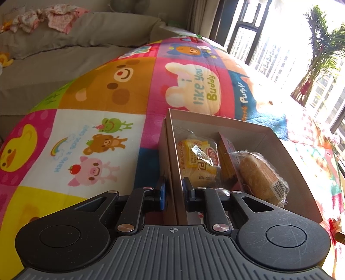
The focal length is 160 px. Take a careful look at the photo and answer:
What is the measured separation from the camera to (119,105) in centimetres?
30.5

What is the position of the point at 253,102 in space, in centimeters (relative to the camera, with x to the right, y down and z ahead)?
(21.0, -10.7, 37.9)

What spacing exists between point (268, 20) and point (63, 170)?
133.24 inches

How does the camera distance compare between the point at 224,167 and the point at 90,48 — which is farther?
the point at 90,48

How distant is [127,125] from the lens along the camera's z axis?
28.7 centimetres

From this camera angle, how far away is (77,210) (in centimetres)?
6.7

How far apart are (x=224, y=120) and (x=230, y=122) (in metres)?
0.013

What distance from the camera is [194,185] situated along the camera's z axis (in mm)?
185

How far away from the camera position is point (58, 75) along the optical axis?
54.2 centimetres

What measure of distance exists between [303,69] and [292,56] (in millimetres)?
402

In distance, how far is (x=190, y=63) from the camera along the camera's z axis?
38.3 centimetres

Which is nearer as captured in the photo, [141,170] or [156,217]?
[156,217]

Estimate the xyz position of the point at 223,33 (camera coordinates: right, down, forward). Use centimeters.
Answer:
(37.6, -82.3, 97.6)

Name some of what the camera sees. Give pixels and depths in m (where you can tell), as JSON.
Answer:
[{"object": "yellow snack packet", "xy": [198, 162], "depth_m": 0.196}, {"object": "clear-wrapped bun", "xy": [259, 174]}, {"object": "cardboard box", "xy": [277, 151], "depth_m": 0.219}, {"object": "pink packet", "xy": [228, 154], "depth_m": 0.210}, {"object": "cartoon play mat", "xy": [103, 90], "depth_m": 0.302}]

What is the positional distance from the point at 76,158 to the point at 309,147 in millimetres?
625

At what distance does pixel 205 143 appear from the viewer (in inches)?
8.64

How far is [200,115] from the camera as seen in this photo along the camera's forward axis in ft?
0.737

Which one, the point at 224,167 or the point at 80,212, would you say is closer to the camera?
the point at 80,212
